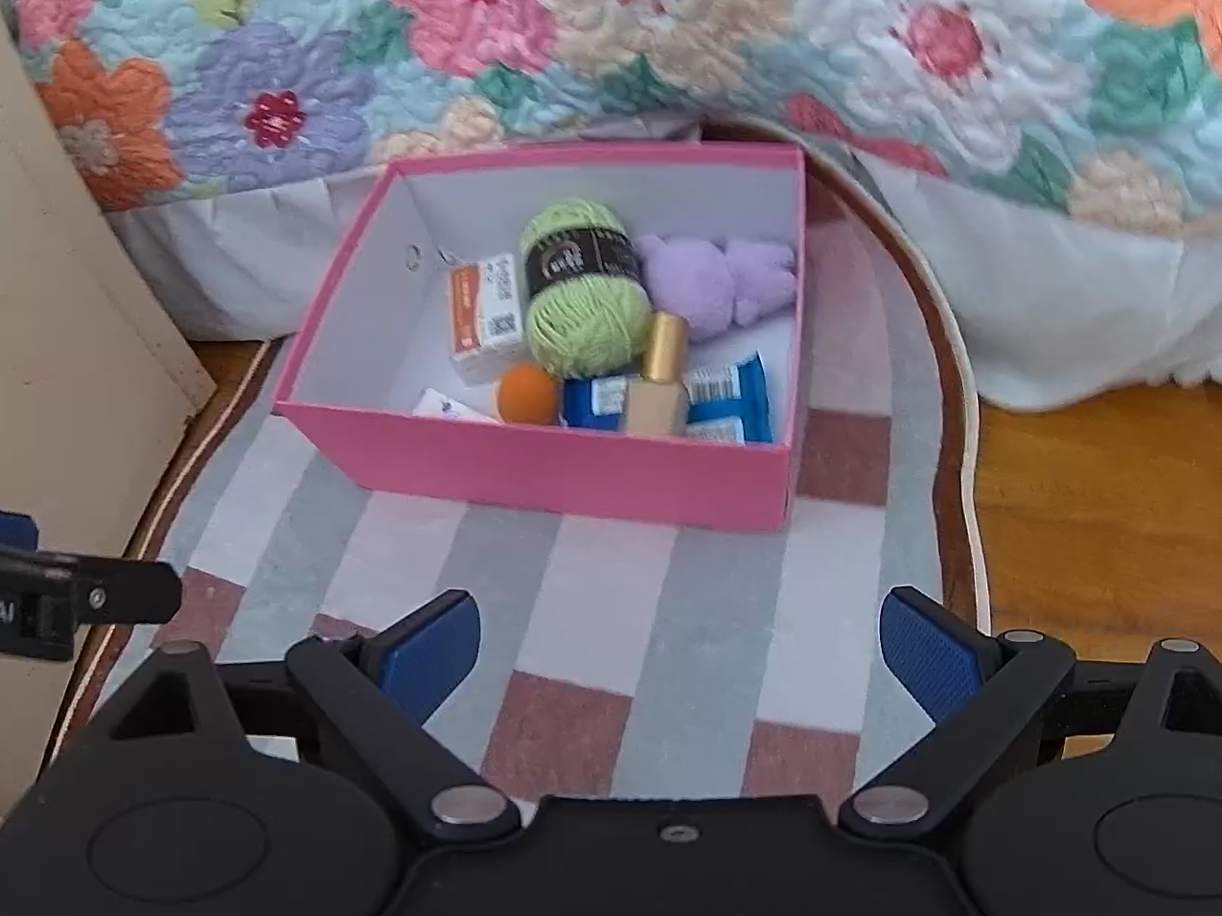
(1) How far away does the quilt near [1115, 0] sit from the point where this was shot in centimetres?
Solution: The quilt sits about 22.4 centimeters away.
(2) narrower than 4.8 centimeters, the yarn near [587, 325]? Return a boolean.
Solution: False
